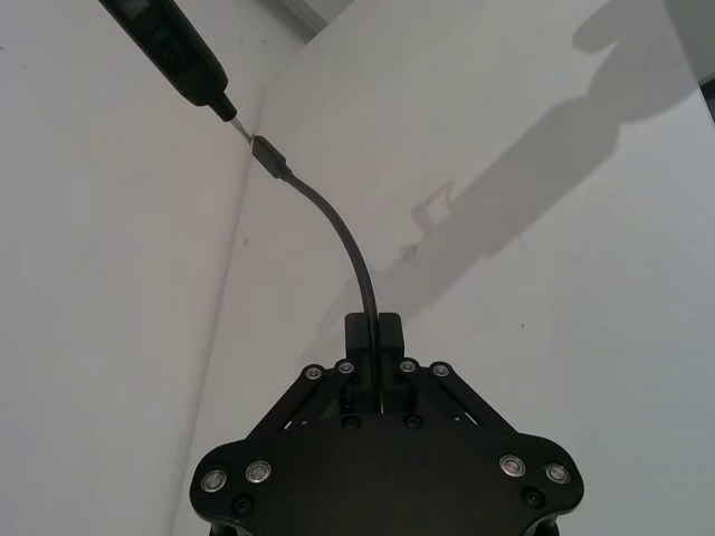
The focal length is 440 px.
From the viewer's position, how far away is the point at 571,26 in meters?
0.372

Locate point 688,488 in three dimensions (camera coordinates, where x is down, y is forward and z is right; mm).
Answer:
(97, 194, 148)

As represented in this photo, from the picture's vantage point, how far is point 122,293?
0.522 m

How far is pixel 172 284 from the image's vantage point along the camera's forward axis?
0.583 m

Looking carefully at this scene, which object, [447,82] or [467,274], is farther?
[447,82]

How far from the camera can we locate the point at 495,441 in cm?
11.4

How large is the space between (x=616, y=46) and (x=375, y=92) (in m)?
0.298

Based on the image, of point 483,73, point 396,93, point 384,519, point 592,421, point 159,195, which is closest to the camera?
point 384,519

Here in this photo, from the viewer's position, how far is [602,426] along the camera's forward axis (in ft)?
0.742

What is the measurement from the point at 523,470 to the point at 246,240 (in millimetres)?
569

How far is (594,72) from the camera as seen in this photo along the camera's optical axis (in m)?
0.332

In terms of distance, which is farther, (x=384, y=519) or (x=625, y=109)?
(x=625, y=109)

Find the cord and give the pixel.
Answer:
[354, 257]

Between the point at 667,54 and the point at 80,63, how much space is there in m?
0.669

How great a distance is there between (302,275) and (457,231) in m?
0.191

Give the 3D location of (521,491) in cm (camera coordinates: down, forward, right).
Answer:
(5.2, 10.1, 3.8)

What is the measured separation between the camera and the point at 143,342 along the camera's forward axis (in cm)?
52.0

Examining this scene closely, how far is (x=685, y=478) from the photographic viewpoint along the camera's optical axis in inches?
7.71
